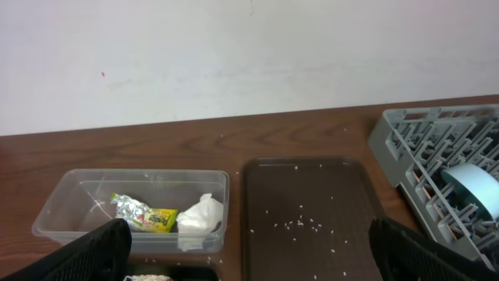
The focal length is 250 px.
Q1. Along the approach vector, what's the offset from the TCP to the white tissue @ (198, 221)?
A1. 305 millimetres

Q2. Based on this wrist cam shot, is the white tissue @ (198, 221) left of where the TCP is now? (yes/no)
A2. yes

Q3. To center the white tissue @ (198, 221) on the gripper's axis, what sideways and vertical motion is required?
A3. 104 millimetres left; 287 millimetres down

